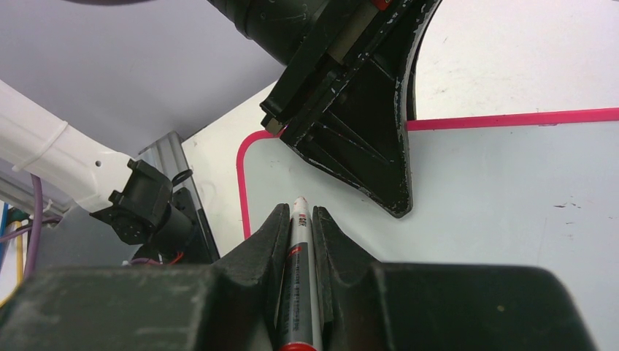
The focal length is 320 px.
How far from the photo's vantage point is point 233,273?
0.073 metres

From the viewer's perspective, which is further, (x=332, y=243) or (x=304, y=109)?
(x=304, y=109)

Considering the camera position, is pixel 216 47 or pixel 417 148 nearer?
pixel 417 148

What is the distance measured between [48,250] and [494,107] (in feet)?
2.621

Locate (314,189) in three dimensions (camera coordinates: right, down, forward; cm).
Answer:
(0.5, 0.9, 21.6)

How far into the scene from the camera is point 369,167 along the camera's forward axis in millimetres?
173

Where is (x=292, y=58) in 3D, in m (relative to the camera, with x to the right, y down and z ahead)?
(-0.007, -0.058, 0.158)

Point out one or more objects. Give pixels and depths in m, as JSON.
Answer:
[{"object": "marker", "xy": [297, 286], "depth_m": 0.090}]

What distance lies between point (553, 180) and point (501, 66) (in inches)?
15.83

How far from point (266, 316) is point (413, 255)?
14.6cm

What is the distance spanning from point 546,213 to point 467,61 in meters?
0.428

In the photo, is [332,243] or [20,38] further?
[20,38]

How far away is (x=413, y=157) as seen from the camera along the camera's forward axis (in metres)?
0.180

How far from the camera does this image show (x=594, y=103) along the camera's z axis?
0.386 metres

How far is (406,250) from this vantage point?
0.623ft

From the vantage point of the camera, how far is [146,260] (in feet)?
1.581

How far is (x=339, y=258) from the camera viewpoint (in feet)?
0.279

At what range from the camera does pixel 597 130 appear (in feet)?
0.482
